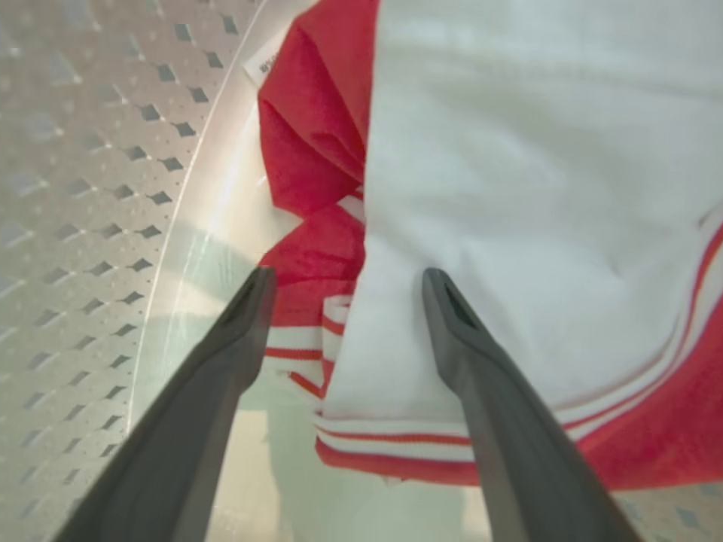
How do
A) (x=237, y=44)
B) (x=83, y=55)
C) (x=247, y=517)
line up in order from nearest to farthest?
(x=83, y=55), (x=237, y=44), (x=247, y=517)

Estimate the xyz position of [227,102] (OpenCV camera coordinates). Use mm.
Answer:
(-44, -55, 116)

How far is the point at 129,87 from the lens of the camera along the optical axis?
78 mm

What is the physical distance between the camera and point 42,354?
0.275 ft

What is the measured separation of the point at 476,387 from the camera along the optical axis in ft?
0.248

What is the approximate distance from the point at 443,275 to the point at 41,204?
3.71 inches

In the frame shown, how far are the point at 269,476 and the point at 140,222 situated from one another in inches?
5.14

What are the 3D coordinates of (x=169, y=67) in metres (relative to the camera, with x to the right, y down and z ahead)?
(-0.048, -0.051, 0.087)

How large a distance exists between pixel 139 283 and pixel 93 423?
0.047 metres

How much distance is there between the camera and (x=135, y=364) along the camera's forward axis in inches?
4.91

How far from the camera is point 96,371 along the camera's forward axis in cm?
10.6

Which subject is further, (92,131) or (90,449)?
(90,449)

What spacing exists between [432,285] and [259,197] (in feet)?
0.261

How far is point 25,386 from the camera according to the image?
8.1 cm

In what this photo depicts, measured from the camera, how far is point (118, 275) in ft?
0.335

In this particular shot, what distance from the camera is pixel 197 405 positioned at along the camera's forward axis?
0.065 metres

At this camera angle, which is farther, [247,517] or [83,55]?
[247,517]
